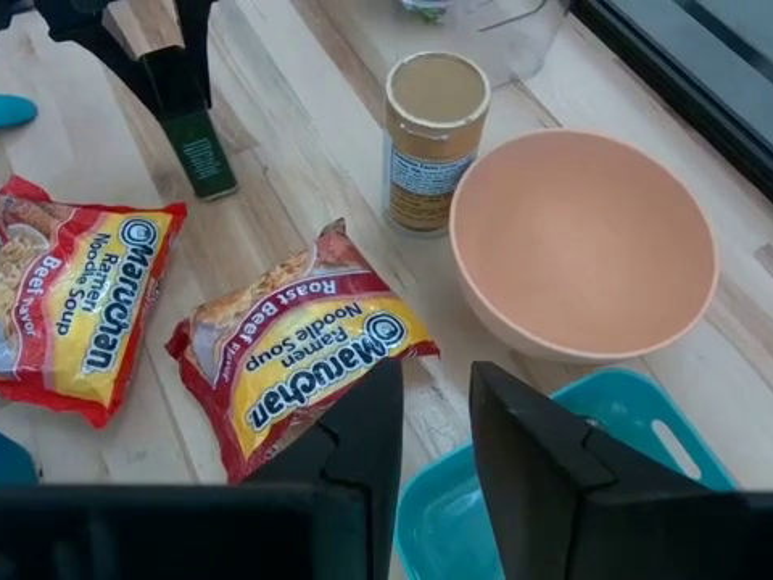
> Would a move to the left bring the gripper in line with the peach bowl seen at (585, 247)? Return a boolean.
false
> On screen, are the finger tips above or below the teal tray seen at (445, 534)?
above
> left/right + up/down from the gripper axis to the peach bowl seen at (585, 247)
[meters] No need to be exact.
0.12 meters to the right / 0.04 meters down
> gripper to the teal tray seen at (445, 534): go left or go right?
right
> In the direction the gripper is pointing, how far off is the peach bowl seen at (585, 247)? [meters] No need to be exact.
~0.24 meters
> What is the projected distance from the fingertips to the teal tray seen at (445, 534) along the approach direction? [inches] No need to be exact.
~5 inches
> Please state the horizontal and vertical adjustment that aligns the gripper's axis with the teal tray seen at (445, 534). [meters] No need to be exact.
0.02 meters to the right / 0.16 meters down
